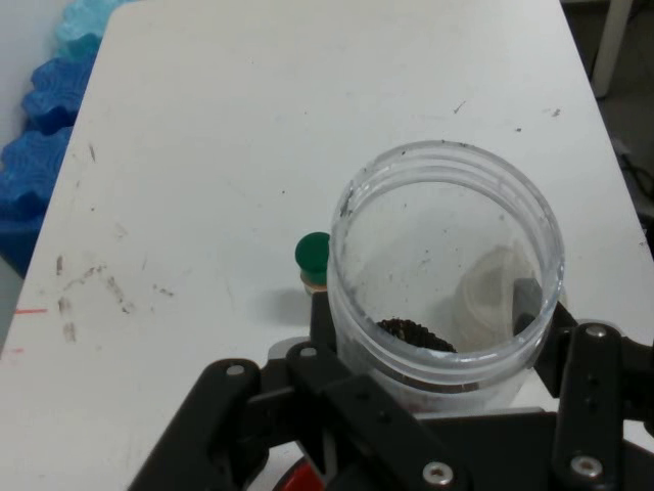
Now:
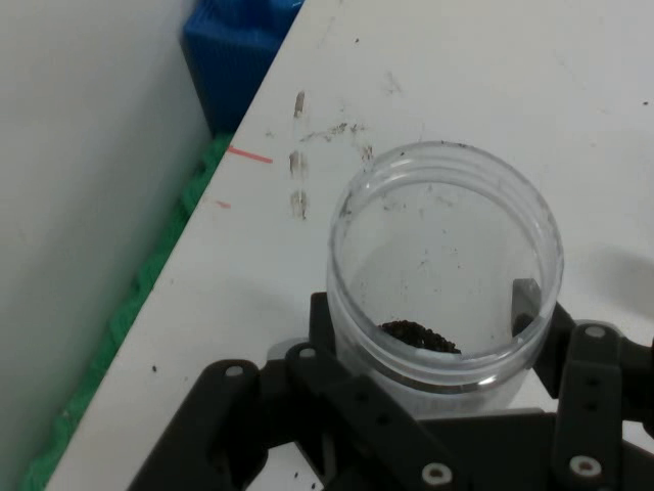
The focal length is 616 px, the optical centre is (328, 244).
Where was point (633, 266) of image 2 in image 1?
[286, 296]
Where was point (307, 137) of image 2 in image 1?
[68, 285]
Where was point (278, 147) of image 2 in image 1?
[49, 299]
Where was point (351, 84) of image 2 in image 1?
[93, 240]
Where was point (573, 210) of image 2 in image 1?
[247, 274]
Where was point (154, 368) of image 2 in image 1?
out of view
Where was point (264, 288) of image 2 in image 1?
[55, 396]
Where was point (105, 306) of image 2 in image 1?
out of view
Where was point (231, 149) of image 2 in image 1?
[17, 311]
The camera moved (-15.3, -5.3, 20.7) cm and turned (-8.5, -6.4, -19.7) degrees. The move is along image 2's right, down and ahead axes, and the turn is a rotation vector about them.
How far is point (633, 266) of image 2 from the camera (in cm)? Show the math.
Same point in image 1: (286, 296)
Lens distortion: small
With the camera's turn undone = (286, 296) rotated by (8.5, 6.4, 19.7) degrees = (354, 201)
Shift in x = 354 - 633 = -279 px
Pixels from centre = 354 - 328 = 26 px
Depth = (focal length * move right - pixels from centre * move ahead) / shift = (616 * (-15.3) - 26 * 20.7) / (-279) = (-9424.8 - 538.2) / (-279) = -9963 / (-279) = 35.7 cm
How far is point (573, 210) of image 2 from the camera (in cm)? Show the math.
Same point in image 1: (247, 274)
Lens distortion: small
With the camera's turn undone = (247, 274) rotated by (8.5, 6.4, 19.7) degrees = (325, 167)
Shift in x = 325 - 573 = -248 px
Pixels from centre = 325 - 328 = -3 px
Depth = (focal length * move right - pixels from centre * move ahead) / shift = (616 * (-15.3) - (-3) * 20.7) / (-248) = (-9424.8 - (-62.1)) / (-248) = -9362.7 / (-248) = 37.8 cm
